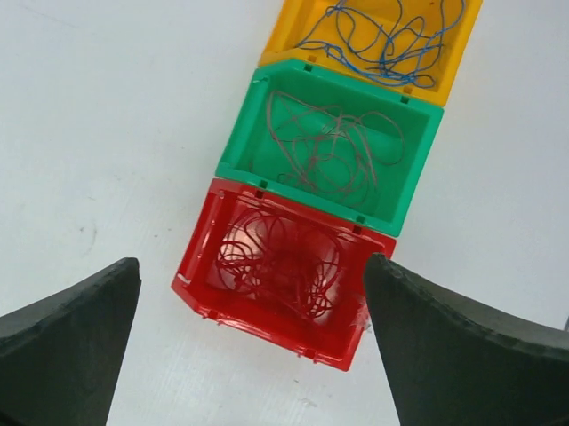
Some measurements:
**Question:** Given 16cm, is the point at (458,55) nearer the camera than that? Reply YES or NO.
**Answer:** NO

**Question:** How far away from the viewer does the point at (61,59) sit in centimeters? Roughly is fine.
**Answer:** 43cm

**Question:** Please report the distance between the lens and the point at (414,373). Measure in centimeters. Roughly is fine.
**Answer:** 10cm

**Question:** Can you tell if the point at (251,330) is closer to the camera than the point at (521,86)? Reply YES or NO.
**Answer:** YES

**Question:** Range to the point at (299,20) in centimeters? Roughly is fine.
**Answer:** 40cm

**Question:** please estimate depth for the point at (114,212)
Measure in centimeters. Roughly is fine.
**Answer:** 42cm

**Question:** In the actual world, the point at (414,373) is how far from the point at (299,20) in centimeters? Roughly is fine.
**Answer:** 38cm

